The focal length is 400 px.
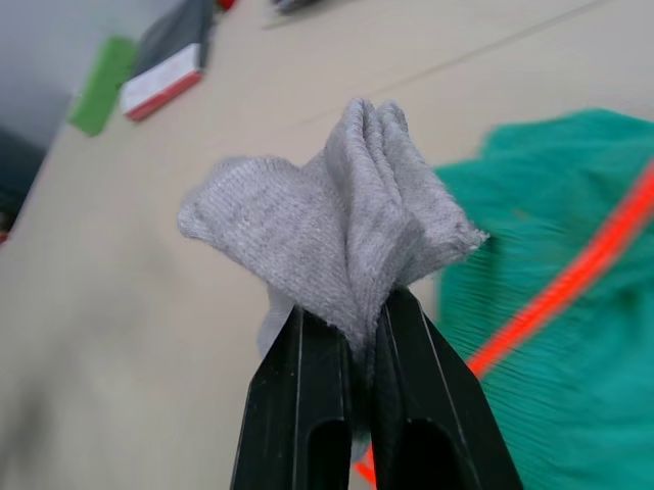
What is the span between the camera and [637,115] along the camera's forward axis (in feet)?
0.595

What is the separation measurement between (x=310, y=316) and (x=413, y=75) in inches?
10.72

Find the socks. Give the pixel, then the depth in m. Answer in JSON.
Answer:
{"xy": [338, 245], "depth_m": 0.072}

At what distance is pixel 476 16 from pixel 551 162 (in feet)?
0.480

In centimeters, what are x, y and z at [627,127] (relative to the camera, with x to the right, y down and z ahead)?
(13.4, -5.1, 17.5)

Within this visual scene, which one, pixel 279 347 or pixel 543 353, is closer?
pixel 279 347

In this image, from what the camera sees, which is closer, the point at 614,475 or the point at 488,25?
the point at 614,475

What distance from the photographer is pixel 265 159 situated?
80mm

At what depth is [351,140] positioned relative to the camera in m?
0.095

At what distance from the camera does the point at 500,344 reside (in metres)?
0.169

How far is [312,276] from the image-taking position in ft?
0.221

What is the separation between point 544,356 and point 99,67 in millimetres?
833

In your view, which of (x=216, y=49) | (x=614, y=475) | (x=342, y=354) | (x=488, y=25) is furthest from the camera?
(x=216, y=49)

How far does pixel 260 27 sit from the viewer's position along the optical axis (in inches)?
18.80

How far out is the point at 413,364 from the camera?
2.43 inches

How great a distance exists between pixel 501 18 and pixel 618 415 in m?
0.241

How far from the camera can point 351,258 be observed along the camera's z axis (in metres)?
0.071

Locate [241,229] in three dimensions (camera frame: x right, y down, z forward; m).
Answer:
(-0.015, -0.002, 0.071)
